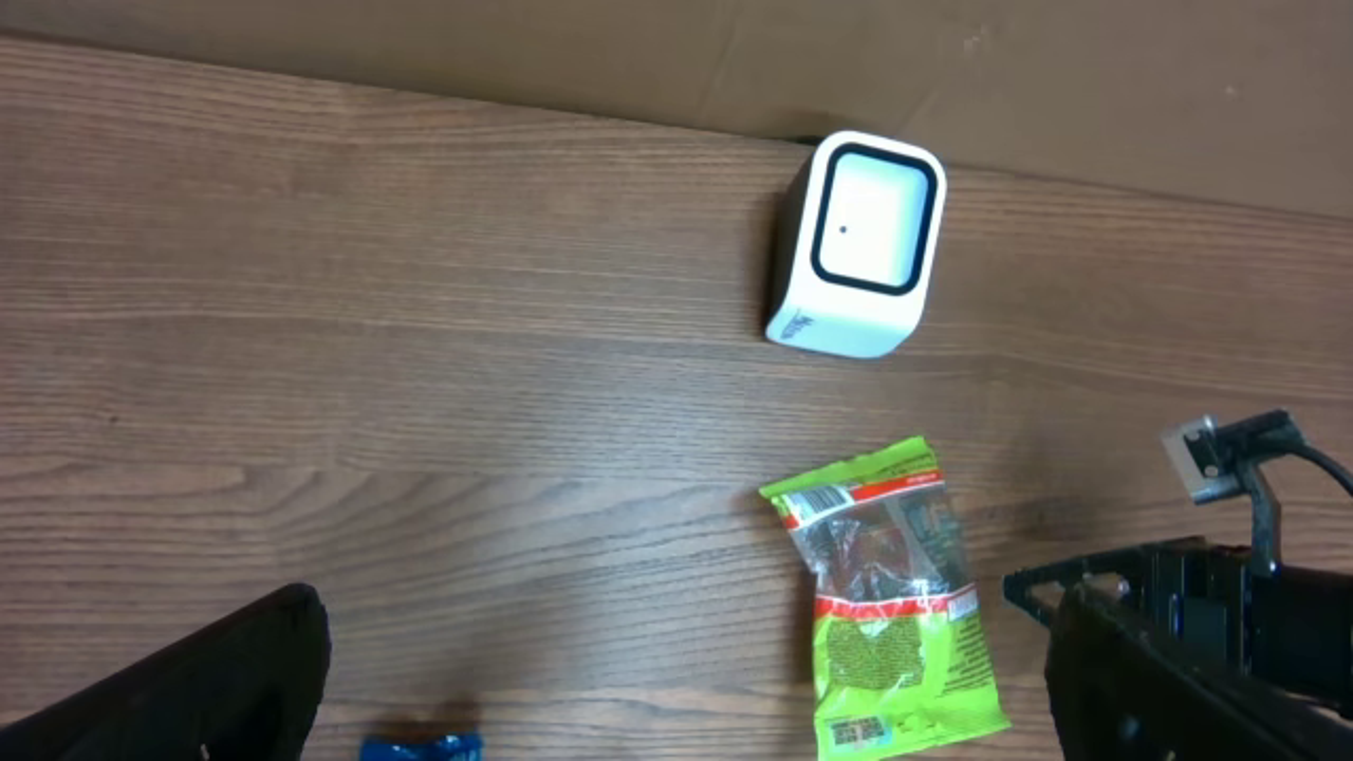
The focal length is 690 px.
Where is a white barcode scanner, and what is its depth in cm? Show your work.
Position in the image: (861, 203)
Edges: (834, 354), (875, 136)
Size in pixels = sqrt((875 - 834)**2 + (354 - 136)**2) = 222 px
Real size ~ 13.9 cm
Depth = focal length * real size / size in pixels = 690 * 13.9 / 222 = 43.2 cm
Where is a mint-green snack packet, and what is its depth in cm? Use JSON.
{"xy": [903, 679], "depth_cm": 38.5}
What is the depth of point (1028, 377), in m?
0.503
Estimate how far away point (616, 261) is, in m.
0.457
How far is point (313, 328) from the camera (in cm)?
40.7
